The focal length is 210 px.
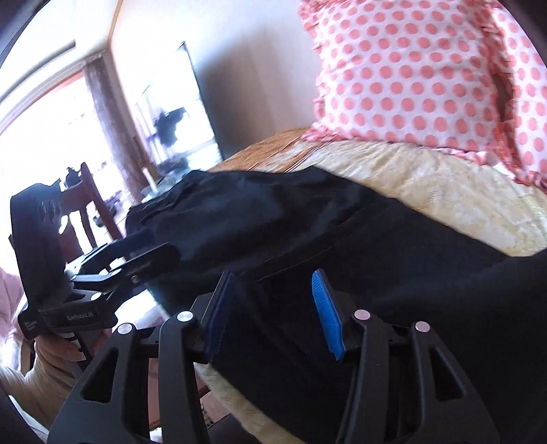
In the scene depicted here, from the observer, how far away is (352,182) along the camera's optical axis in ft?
0.822

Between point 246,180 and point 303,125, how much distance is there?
458mm

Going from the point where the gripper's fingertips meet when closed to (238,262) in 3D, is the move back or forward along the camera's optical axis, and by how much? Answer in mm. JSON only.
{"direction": "forward", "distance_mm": 67}

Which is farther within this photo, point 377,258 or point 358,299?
point 377,258

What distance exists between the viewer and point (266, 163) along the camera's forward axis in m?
0.438

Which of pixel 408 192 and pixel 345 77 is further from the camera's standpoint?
pixel 345 77

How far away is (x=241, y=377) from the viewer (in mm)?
110

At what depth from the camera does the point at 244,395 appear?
0.100m

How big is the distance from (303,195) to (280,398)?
20.8cm

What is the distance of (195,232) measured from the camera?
0.835 feet

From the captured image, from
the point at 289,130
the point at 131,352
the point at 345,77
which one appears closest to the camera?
the point at 131,352

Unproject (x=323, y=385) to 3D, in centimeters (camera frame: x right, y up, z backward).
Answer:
(3.0, -9.6, -9.5)

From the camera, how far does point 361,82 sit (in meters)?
0.341

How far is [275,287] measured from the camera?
159 millimetres

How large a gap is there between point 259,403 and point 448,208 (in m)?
0.263

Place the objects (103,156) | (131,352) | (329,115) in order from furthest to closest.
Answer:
1. (103,156)
2. (329,115)
3. (131,352)

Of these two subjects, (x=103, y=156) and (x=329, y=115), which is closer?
(x=329, y=115)

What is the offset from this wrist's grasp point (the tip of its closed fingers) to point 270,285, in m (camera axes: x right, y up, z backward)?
(-0.003, -0.013, -0.032)

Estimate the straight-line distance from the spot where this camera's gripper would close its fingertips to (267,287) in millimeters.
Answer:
34

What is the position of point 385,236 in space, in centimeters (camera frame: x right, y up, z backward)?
(10.0, -1.2, -17.0)

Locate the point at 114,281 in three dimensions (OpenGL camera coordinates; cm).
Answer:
(-9.7, -3.6, -9.8)

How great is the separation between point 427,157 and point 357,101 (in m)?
0.187

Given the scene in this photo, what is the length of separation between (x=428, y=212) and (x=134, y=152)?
320.9 centimetres

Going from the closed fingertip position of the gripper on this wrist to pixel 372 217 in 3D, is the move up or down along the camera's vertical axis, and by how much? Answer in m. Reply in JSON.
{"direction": "up", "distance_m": 0.041}

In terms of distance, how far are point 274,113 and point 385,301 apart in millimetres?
755

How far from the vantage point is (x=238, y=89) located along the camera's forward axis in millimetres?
751

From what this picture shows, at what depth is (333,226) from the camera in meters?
0.197
